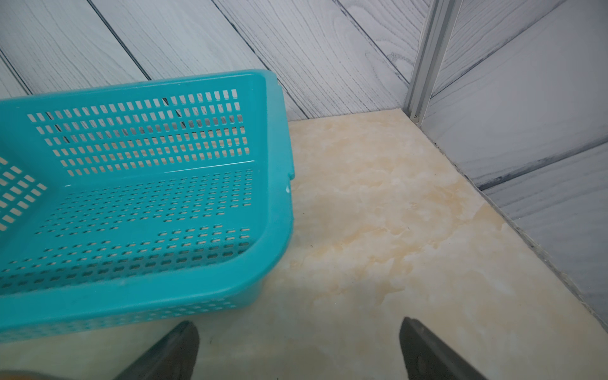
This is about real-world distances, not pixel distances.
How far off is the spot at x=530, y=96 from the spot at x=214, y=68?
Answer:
42.0 centimeters.
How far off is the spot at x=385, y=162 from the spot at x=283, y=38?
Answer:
23.0 centimeters.
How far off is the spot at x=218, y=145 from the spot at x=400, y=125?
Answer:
29.0 centimeters.
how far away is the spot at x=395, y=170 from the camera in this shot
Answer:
27.8 centimeters.
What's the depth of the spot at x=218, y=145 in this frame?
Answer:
29.1 centimeters.
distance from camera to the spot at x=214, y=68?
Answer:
34.1 centimeters.
